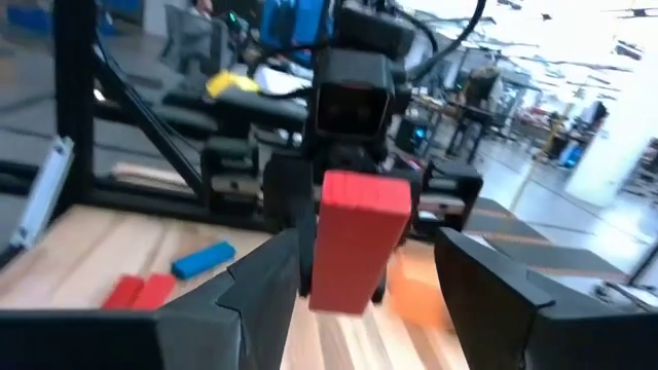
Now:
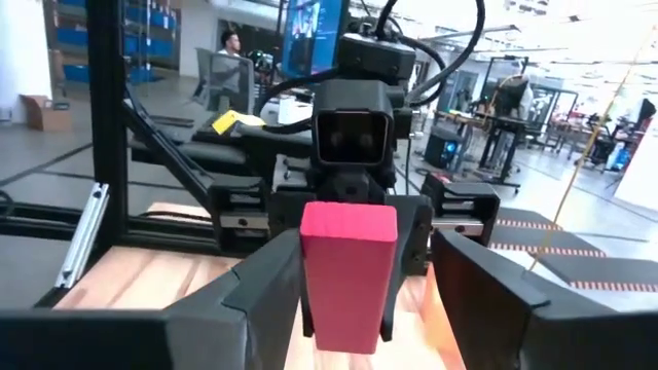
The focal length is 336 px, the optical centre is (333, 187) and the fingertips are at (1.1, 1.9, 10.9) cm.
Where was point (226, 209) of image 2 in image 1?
[217, 172]
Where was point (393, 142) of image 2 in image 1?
[389, 118]
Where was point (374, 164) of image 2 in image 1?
[369, 139]
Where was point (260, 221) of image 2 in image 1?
[252, 186]
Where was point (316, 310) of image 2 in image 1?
[317, 273]
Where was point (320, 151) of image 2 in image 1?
[318, 121]
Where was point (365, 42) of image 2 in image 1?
[366, 13]
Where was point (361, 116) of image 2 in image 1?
[361, 90]
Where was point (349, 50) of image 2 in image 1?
[351, 20]
